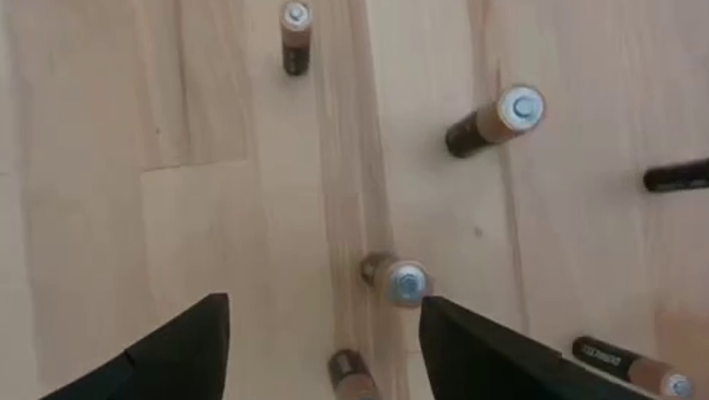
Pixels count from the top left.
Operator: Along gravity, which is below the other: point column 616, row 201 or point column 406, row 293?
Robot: It's point column 616, row 201.
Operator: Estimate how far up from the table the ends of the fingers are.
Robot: The drop is 0.067 metres.
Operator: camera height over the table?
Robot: It's 0.176 metres up.
